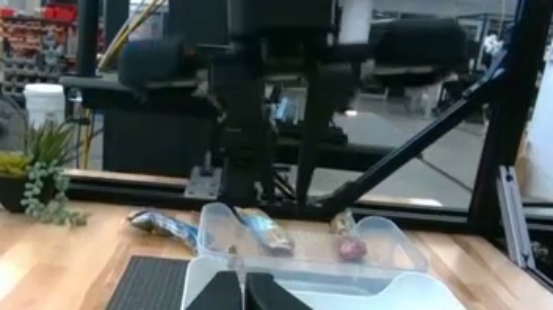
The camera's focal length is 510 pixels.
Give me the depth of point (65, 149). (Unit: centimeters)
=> 73 centimeters
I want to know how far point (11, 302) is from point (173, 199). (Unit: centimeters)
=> 35 centimeters
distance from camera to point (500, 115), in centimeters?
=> 78 centimeters
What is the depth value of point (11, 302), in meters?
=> 0.46 meters
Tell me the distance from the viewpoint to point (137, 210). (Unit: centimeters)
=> 75 centimeters
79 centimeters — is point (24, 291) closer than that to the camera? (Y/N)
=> Y
